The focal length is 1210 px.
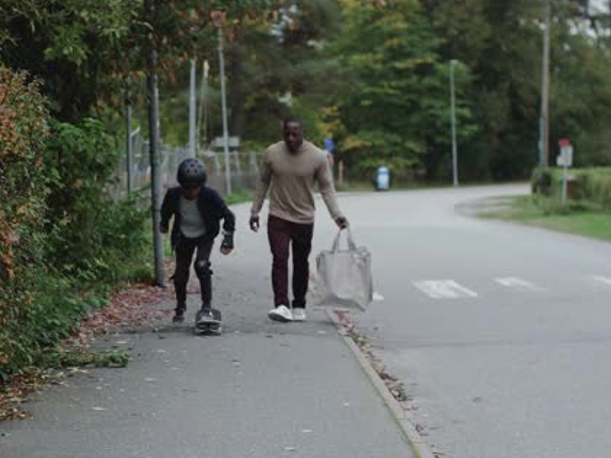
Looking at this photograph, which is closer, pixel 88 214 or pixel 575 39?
pixel 88 214

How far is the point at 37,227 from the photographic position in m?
8.10

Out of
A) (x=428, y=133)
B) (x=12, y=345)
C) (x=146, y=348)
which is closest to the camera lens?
(x=12, y=345)

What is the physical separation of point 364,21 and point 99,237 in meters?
66.3

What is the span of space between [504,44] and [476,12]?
11.5 ft

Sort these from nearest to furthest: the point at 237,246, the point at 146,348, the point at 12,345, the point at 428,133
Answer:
the point at 12,345
the point at 146,348
the point at 237,246
the point at 428,133

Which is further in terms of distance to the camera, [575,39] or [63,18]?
[575,39]

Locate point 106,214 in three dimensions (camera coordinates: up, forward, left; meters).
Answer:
(0.17, 13.71, 2.26)

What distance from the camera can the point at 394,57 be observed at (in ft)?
256

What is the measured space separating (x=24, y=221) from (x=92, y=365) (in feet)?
5.58

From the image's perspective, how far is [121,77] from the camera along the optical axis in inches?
499

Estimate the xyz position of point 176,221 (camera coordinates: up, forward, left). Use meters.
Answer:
(0.07, 10.91, 1.16)

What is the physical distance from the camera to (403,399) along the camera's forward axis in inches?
330

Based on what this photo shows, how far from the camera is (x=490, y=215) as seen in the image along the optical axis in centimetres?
4128

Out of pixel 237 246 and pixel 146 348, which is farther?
pixel 237 246

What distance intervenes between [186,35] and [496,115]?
65.8m

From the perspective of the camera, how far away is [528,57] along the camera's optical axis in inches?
3064

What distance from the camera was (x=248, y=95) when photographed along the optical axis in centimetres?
6084

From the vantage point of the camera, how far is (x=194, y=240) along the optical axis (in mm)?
10827

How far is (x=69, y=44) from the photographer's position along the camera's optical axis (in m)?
10.2

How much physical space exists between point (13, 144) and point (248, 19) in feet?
24.7

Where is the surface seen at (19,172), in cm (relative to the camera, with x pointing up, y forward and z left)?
(36, 758, 180)

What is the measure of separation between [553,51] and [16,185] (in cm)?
7455
